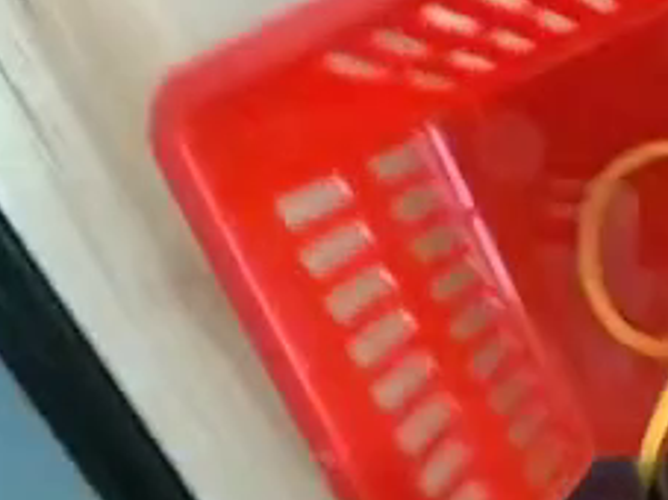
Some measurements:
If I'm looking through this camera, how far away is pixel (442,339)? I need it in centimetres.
The depth is 14.9 centimetres.
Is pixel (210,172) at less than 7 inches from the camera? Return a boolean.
True
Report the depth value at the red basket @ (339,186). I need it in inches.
Roughly 5.5 inches from the viewpoint.
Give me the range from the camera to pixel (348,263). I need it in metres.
Roughly 0.136 metres from the viewpoint.
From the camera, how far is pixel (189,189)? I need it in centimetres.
12.0 centimetres or so.
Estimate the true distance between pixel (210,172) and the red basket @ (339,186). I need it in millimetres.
Estimated: 24 millimetres.
